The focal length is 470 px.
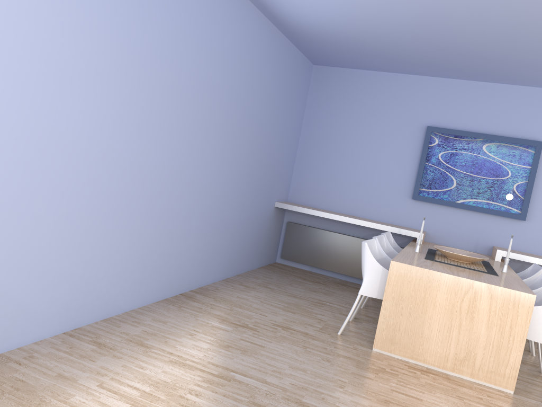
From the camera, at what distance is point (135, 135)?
10.4 feet

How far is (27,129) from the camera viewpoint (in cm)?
239

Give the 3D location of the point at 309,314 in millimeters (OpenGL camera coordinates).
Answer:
(355, -1012, -4286)

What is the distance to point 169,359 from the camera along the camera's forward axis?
2.83 m

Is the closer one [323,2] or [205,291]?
[323,2]

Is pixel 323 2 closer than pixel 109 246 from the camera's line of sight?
No

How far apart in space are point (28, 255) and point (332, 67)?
4662 millimetres

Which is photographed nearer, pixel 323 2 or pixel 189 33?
pixel 189 33

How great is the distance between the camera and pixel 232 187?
186 inches

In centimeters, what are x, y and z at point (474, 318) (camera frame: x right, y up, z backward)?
(147, -83, -339)

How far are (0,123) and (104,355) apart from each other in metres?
1.39

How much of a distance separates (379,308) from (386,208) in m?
1.42

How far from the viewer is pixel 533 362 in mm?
4126

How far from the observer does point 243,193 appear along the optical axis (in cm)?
498

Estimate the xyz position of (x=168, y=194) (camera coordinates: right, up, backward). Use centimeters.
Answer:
(-81, 7, -367)

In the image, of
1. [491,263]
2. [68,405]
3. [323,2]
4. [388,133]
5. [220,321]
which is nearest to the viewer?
[68,405]

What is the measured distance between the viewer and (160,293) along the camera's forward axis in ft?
12.7

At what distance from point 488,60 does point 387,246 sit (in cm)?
211

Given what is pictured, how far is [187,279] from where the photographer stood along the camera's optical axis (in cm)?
424

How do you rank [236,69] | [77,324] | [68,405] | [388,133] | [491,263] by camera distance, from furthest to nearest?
[388,133], [491,263], [236,69], [77,324], [68,405]

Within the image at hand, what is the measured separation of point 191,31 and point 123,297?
6.68 feet

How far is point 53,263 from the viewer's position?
8.95 ft

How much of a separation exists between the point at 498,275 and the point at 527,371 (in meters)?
0.82
